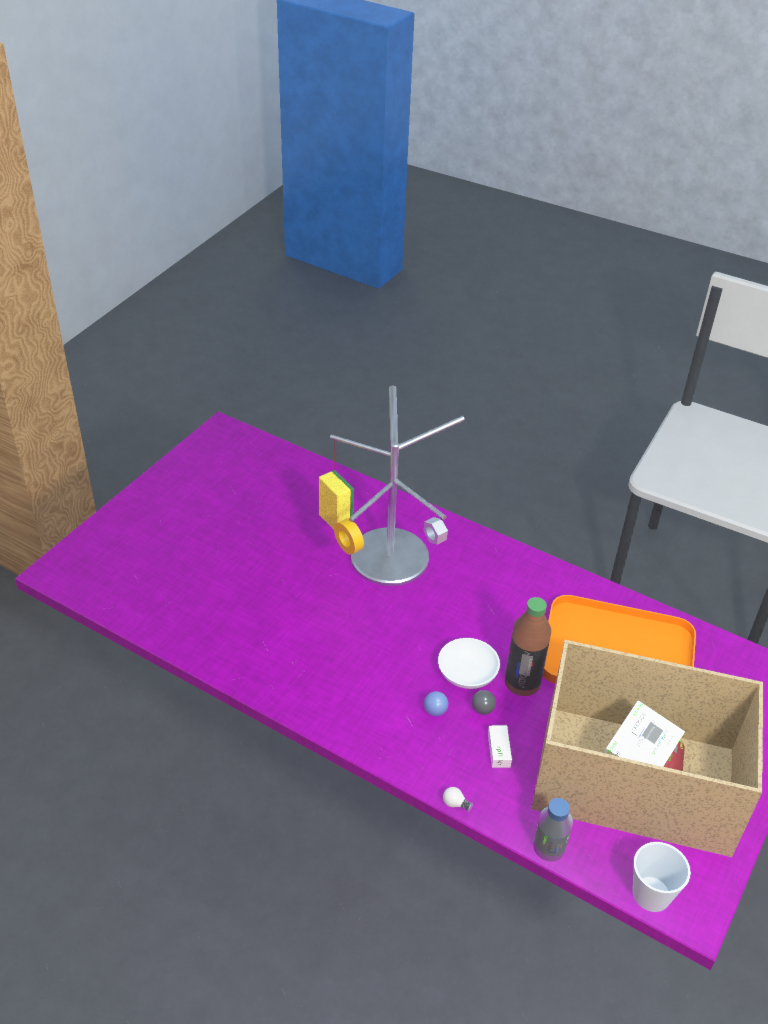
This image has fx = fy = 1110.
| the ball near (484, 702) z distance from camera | 1.80 m |
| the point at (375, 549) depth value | 2.07 m |
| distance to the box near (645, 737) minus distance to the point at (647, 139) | -2.74 m |
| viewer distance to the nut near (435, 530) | 1.85 m |
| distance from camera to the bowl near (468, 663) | 1.89 m |
